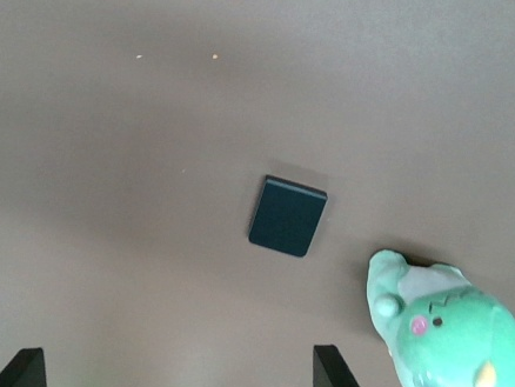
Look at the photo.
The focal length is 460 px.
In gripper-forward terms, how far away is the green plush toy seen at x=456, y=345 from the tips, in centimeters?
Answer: 19.3
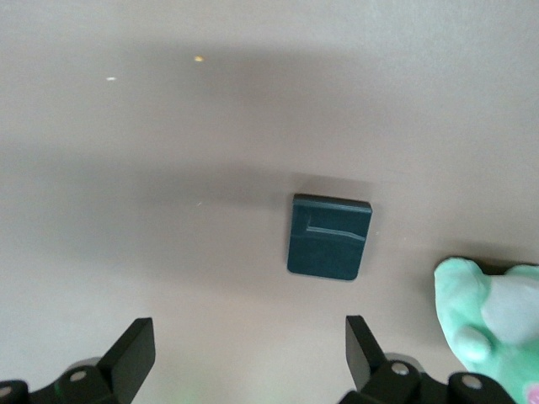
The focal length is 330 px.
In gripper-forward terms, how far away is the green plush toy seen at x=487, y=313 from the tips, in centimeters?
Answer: 7.6
